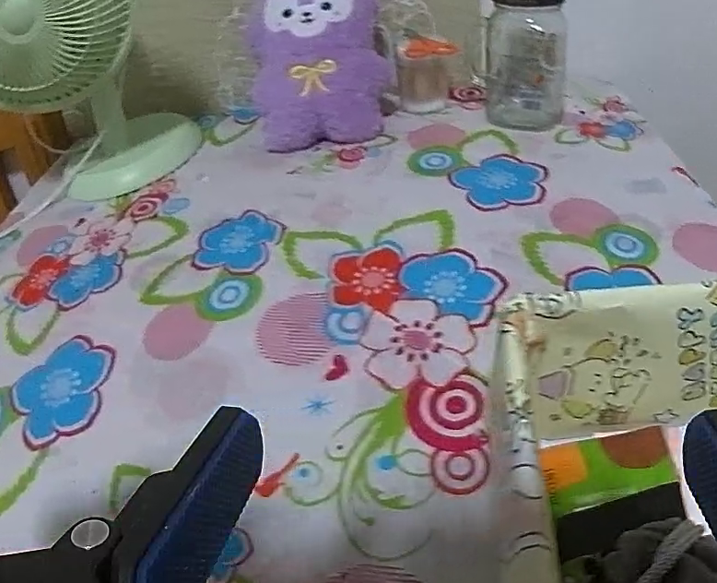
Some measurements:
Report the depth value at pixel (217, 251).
43.6cm
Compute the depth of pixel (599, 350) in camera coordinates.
21.1cm
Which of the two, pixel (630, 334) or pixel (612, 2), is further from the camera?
pixel (612, 2)
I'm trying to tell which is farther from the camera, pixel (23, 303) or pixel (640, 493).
pixel (23, 303)
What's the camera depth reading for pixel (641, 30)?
57.5cm
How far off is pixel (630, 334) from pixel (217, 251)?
32.2cm
